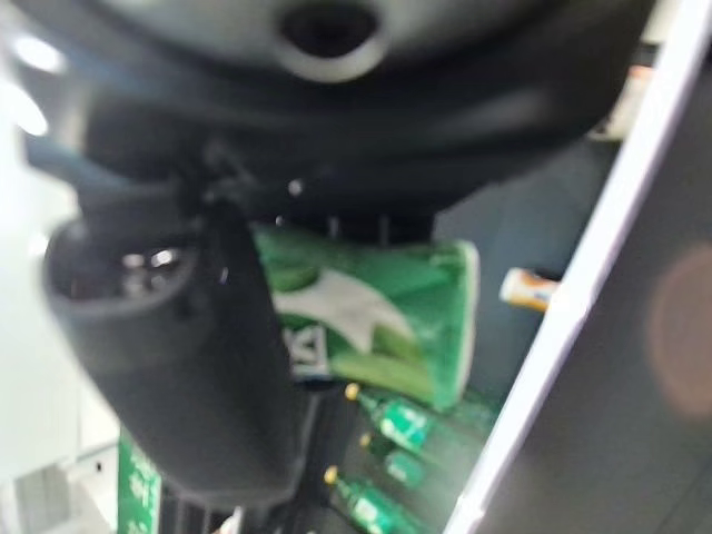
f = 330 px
The spot at (421, 99) sits 4.8 centimetres from the camera.
The spot at (155, 403) sits 6.0 centimetres from the camera.
The spot at (221, 77) sits 4.5 centimetres from the camera.
The spot at (307, 53) sits 4.5 centimetres from the camera.
The spot at (213, 226) sits 5.9 centimetres from the camera.
The spot at (481, 144) sits 5.3 centimetres from the camera.
Along the camera's viewing axis, the spot at (456, 253) is 9.2 centimetres out.
Taking depth into account, the spot at (456, 253) and the spot at (213, 226) are 6.2 centimetres apart.
